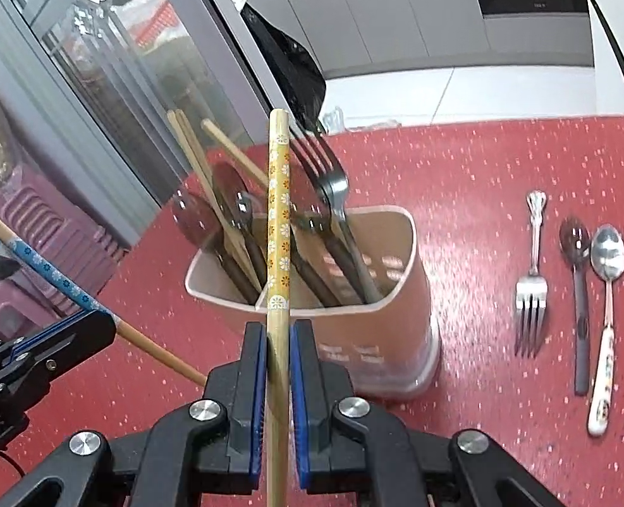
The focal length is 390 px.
1. Using depth, how far is the silver fork @ [533, 279] from the yellow chopstick @ [277, 216]?
24.2 centimeters
2. How far from the dark spoon @ [576, 284] is the point at [340, 291]?
20.1 centimeters
3. How far back from the lens is the silver fork @ [533, 279]?
27.7 centimeters
4. Camera-to-yellow chopstick @ [277, 216] range?
13.4 centimeters
